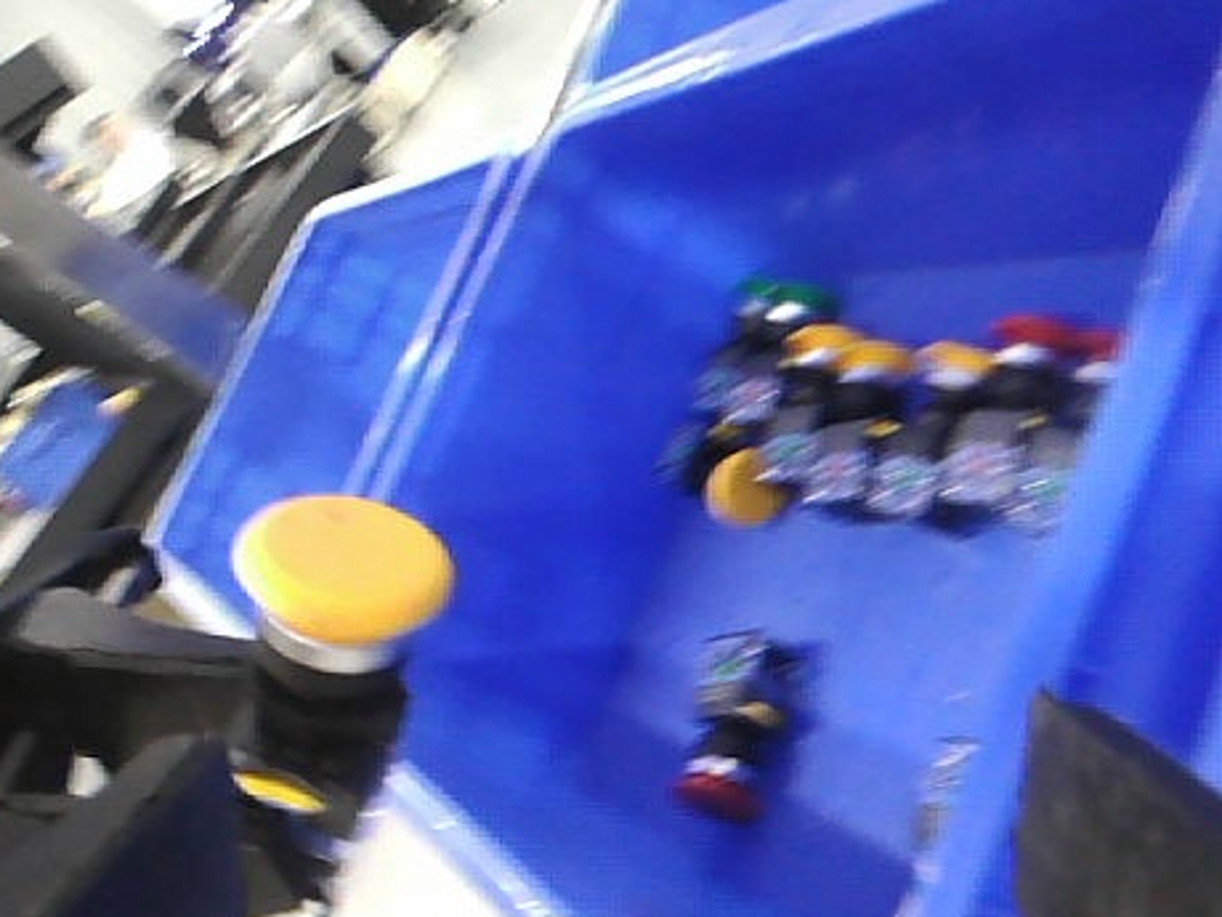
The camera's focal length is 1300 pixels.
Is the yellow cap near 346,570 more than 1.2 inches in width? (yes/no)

yes

